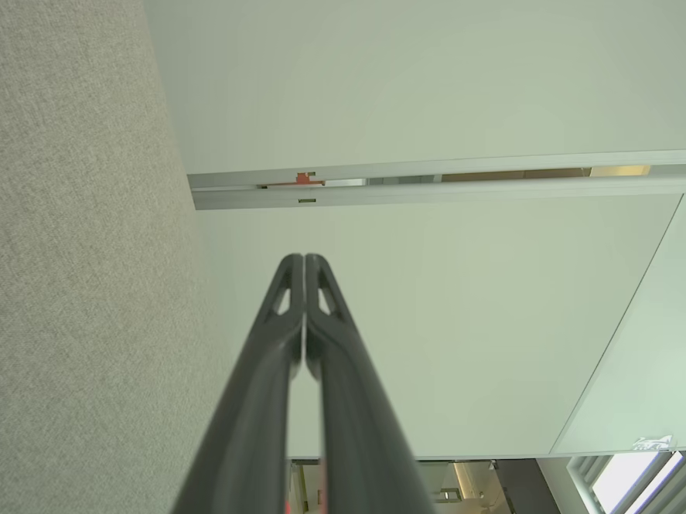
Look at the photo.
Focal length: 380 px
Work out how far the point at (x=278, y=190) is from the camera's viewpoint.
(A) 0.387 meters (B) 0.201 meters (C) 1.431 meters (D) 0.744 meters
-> (D)
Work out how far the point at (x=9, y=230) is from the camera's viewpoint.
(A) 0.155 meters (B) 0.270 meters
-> (A)
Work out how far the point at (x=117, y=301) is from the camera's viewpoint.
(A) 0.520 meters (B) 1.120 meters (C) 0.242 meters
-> (C)
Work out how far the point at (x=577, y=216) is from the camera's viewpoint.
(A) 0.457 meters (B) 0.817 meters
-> (B)
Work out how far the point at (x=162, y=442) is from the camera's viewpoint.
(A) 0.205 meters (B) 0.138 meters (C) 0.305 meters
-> (C)
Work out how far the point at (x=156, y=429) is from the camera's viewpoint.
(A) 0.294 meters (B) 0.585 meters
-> (A)
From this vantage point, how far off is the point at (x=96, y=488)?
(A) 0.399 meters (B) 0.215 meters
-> (B)
